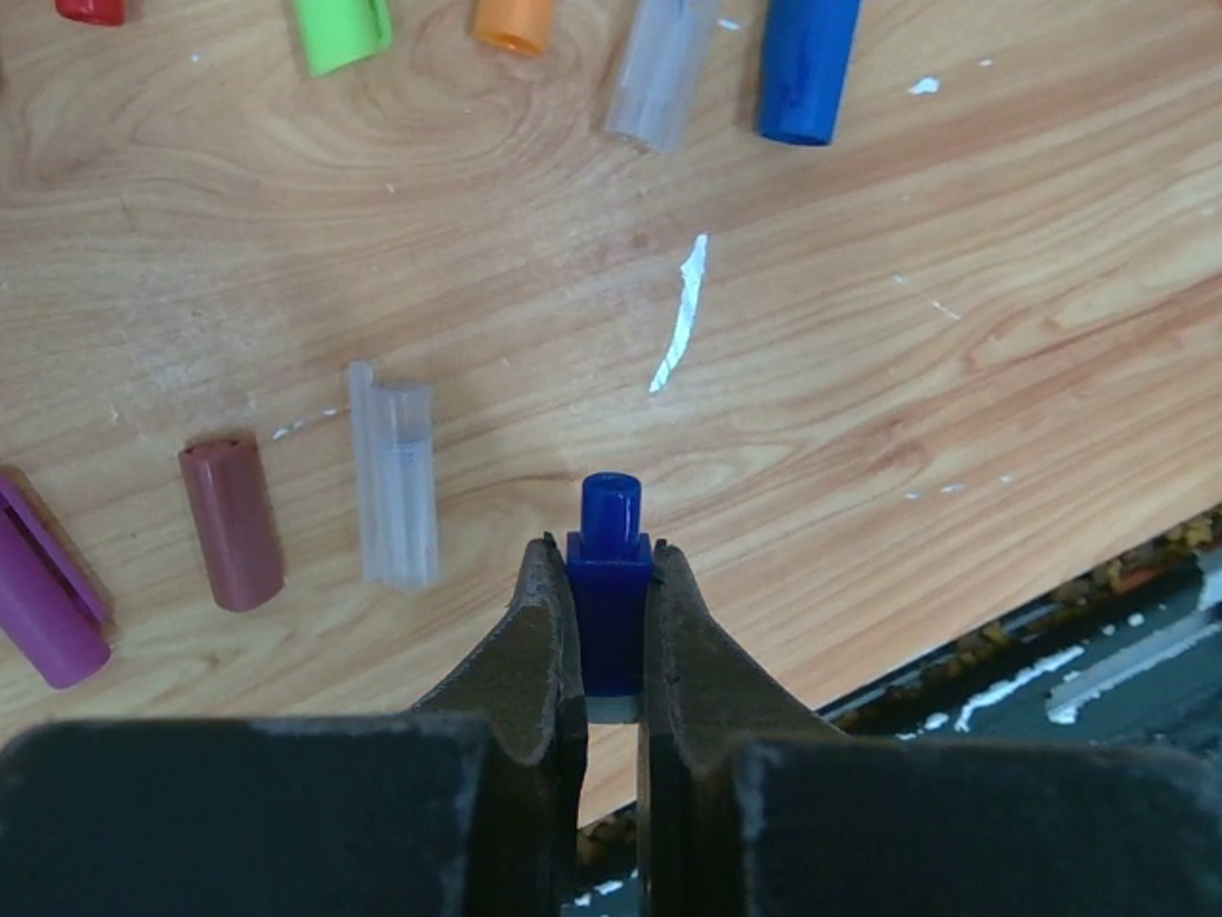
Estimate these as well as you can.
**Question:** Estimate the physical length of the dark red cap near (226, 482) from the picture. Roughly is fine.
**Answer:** Maybe 32 millimeters.

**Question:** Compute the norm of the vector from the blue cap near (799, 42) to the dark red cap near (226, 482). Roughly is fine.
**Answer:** Best guess: 132 millimeters.

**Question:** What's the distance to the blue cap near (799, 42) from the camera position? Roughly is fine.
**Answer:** Close to 152 millimeters.

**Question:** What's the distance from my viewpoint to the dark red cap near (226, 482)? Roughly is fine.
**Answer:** Depth: 148 millimeters.

